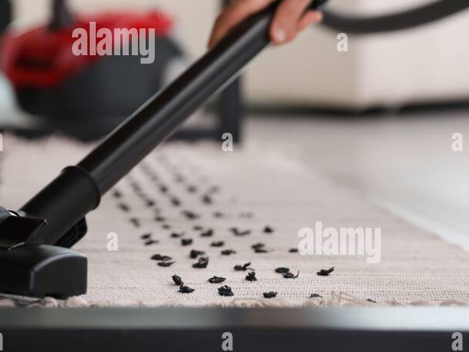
Please report the distance between the lens and the red vacuum cleaner canister near x=89, y=65. Use cm.
Approximately 250 cm.
